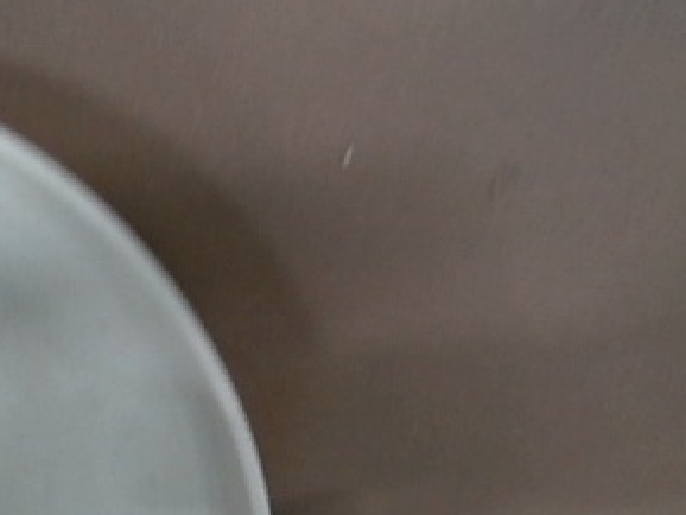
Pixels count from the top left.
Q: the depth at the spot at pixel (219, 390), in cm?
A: It's about 17.0 centimeters away.
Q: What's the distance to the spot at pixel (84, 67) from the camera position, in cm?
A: Roughly 18.4 centimeters from the viewpoint.
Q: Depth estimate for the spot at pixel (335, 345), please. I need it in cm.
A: About 19.7 centimeters.
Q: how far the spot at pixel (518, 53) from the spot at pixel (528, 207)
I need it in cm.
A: The distance is about 3.0 centimeters.
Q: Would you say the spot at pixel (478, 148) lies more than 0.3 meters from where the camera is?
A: No
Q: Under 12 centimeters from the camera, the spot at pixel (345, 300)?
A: No
